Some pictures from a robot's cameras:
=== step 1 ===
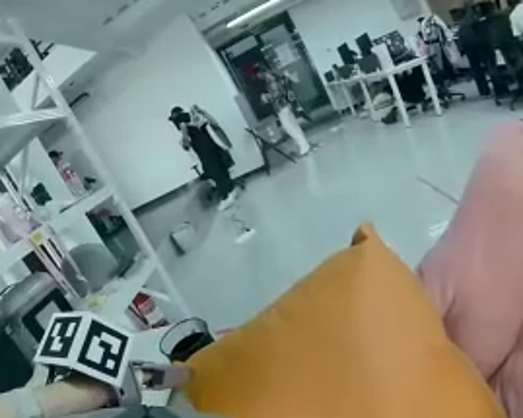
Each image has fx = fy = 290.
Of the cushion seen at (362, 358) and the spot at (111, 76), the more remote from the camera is the spot at (111, 76).
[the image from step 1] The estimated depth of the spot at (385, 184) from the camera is 2.69m.
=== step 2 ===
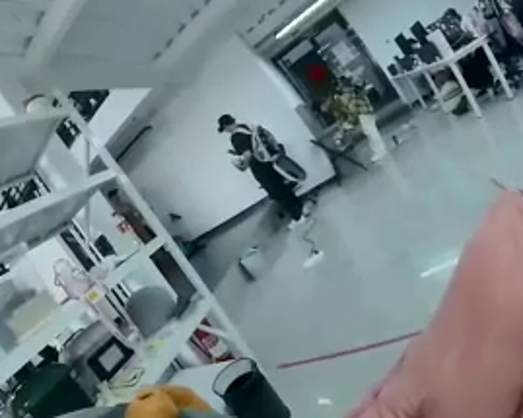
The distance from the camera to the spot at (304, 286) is 2.41m.
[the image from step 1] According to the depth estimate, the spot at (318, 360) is 0.34m from the camera.
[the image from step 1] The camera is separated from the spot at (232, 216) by 3.47m.
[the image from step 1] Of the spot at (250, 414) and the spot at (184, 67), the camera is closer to the spot at (250, 414).
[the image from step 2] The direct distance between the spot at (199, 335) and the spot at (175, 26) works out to 3.50m.
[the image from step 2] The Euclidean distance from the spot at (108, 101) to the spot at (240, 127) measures 2.09m.
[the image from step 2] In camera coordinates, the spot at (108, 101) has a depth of 3.96m.
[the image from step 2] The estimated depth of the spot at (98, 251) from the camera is 1.57m.
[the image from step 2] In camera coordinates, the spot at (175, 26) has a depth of 3.33m.
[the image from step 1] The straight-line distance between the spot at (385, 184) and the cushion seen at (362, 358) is 2.58m.
